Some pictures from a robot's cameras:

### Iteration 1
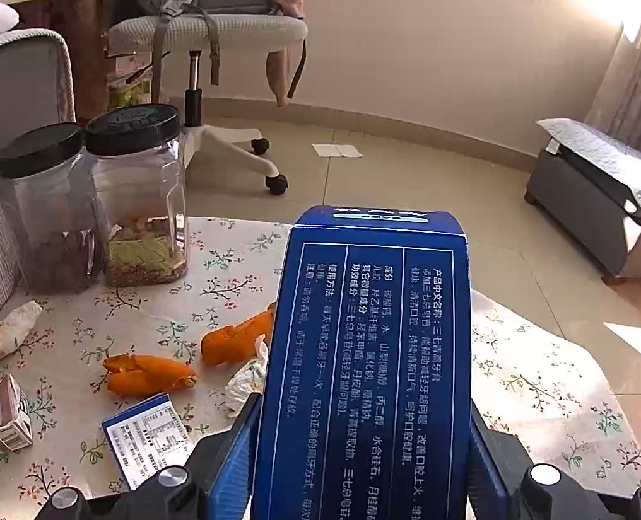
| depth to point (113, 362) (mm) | 276 |
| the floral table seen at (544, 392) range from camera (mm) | 308 |
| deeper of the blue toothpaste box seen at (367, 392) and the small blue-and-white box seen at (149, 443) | small blue-and-white box |
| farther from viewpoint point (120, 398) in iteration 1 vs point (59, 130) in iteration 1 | point (59, 130) in iteration 1 |

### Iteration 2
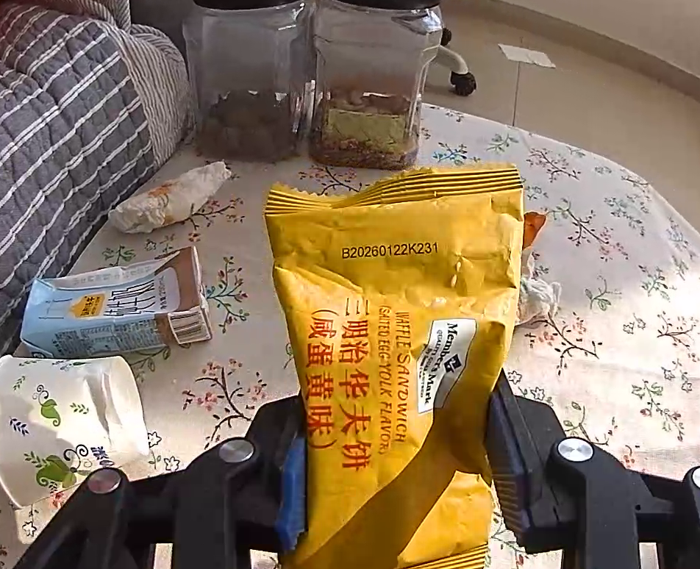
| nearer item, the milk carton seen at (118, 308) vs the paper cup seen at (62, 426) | paper cup |

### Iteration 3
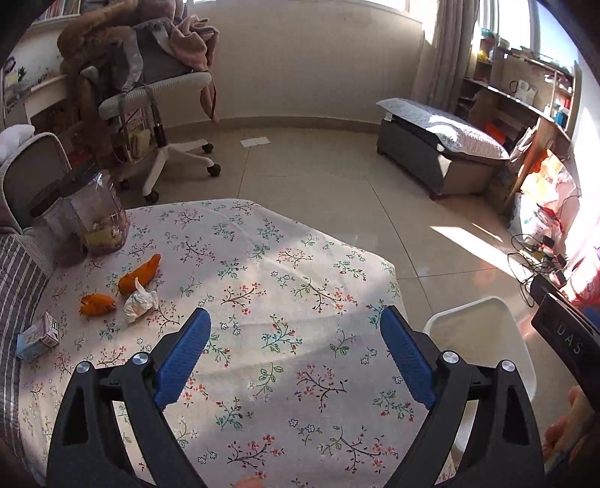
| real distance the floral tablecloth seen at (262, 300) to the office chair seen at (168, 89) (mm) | 836 |
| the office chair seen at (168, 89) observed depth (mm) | 605 |
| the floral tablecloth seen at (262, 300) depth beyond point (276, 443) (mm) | 124 |

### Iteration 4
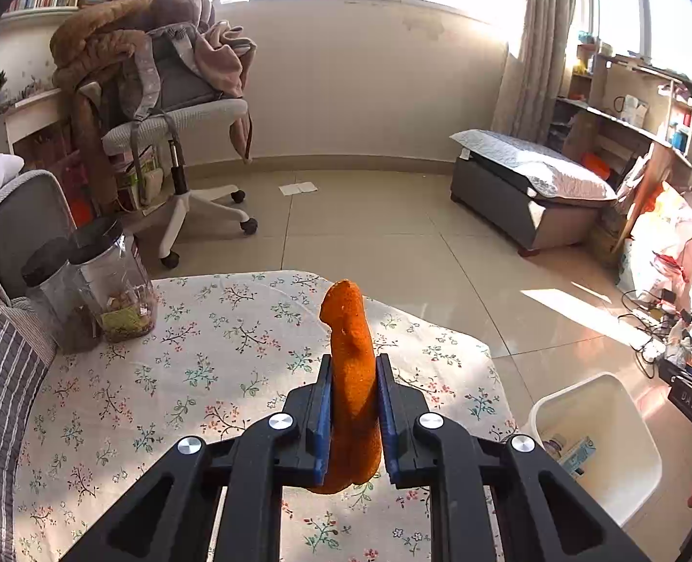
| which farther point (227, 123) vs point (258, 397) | point (227, 123) |
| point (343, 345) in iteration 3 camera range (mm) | 248 |
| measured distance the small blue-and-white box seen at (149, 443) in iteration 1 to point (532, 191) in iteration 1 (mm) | 1528 |
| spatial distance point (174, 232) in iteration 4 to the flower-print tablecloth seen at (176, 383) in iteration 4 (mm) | 817 |
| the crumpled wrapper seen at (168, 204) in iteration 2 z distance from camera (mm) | 303 |
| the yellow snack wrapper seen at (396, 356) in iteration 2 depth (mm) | 94 |
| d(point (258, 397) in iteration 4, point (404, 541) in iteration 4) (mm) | 216 |
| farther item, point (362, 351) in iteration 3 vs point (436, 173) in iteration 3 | point (436, 173) in iteration 3 |
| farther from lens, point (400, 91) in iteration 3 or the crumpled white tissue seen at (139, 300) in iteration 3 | point (400, 91) in iteration 3 |
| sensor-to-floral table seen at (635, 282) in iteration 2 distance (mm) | 317 |
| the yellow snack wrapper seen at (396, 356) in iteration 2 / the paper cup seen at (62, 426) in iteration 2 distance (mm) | 176 |
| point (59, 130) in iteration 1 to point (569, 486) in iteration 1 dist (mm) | 444 |
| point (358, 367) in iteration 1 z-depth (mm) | 98 |
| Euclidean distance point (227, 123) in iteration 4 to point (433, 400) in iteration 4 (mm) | 941 |
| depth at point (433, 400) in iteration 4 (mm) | 302 |
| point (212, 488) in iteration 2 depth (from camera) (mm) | 71 |
